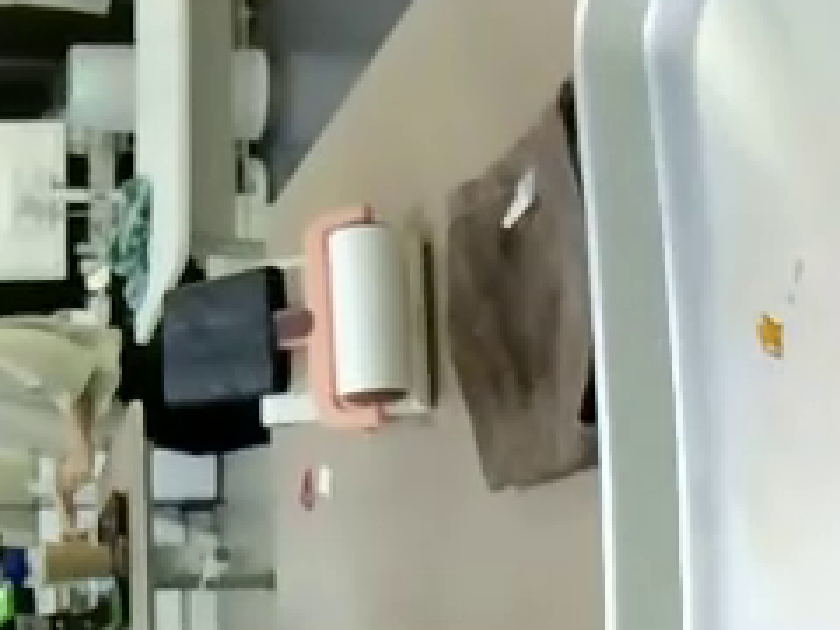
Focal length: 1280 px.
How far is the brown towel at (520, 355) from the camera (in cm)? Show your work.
True size ~ 16.4 cm
Opposite edges: (510, 154), (527, 483)
Size in the image = sqrt((527 - 510)**2 + (483 - 154)**2) = 329 px
Depth = focal length * true size / size in the image = 1280 * 16.4 / 329 = 63.8 cm
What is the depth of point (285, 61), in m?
4.39
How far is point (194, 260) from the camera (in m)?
2.03
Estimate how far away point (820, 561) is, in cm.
38.4
